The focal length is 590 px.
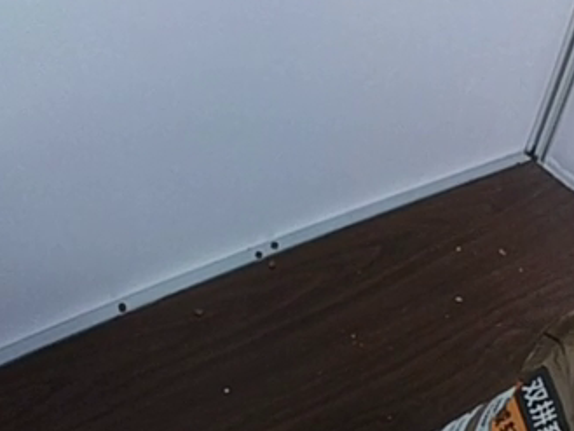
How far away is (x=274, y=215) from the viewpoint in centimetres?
69.7

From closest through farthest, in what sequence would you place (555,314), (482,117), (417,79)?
(555,314), (417,79), (482,117)

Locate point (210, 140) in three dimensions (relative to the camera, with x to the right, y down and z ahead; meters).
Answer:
(-0.077, -0.074, 0.582)

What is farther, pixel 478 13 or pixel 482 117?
pixel 482 117

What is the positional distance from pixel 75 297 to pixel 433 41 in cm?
49.2

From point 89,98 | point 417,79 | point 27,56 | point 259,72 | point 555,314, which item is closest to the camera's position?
point 27,56

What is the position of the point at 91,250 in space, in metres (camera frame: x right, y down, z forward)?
(-0.198, 0.032, 0.576)

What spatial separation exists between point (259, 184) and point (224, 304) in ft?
0.451

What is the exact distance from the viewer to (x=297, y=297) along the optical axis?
0.630 metres

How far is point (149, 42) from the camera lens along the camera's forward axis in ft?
1.594

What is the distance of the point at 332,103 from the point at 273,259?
18.7 centimetres

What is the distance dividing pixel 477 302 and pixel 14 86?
1.706 feet

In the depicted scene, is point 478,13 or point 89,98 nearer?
point 89,98

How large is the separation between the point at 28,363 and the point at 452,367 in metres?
0.430

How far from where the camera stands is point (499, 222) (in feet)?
2.466

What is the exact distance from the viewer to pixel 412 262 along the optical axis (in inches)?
26.84

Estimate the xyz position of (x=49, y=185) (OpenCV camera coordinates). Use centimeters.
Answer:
(-21.6, -3.0, 50.9)

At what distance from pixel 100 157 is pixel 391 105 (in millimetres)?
347

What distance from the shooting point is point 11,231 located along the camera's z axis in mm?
509

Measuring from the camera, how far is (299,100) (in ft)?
2.011

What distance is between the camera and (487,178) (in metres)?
0.832

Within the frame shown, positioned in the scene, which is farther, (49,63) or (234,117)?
(234,117)

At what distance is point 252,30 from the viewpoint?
0.533 metres
